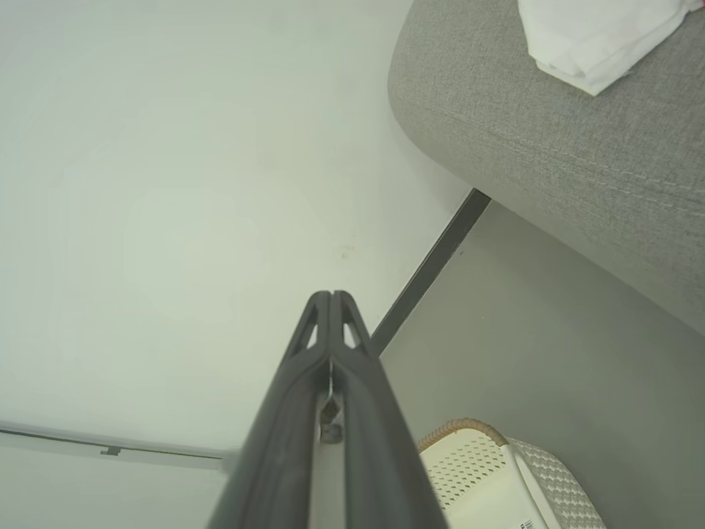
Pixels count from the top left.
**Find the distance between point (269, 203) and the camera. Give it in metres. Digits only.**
0.608

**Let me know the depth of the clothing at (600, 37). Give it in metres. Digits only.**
0.167

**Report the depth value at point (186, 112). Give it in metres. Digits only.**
0.512

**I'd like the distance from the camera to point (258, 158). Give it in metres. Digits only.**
0.567

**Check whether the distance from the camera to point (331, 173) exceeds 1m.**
no

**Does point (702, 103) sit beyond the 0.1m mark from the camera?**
yes

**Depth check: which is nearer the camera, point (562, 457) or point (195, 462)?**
point (562, 457)

